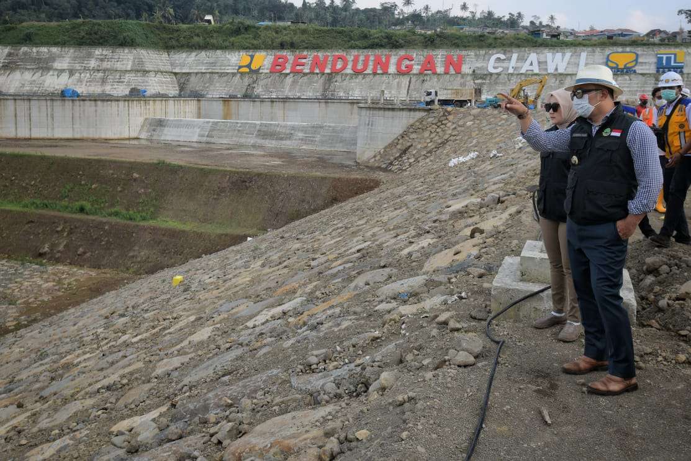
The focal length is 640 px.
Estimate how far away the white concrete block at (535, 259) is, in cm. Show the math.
Endpoints: (535, 240), (535, 282)
Physical size ≈ 35.2 cm
Size in pixels = 282 - 240 = 42 px
Depth = focal length * physical size / size in pixels = 640 * 35.2 / 42 = 536.4 cm
